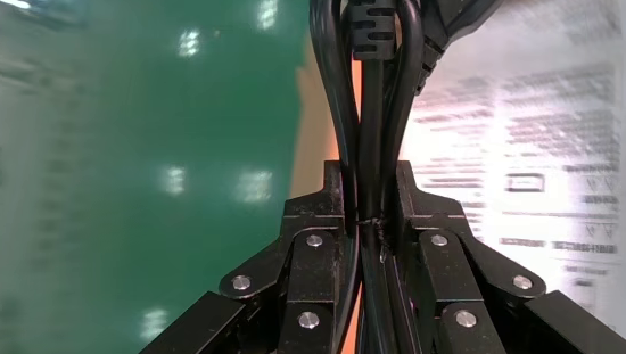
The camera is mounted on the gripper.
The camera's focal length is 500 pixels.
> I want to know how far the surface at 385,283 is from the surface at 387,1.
8.0 centimetres or so.
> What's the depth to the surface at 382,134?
It's roughly 14.8 centimetres from the lens.
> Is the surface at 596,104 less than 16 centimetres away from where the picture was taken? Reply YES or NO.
NO
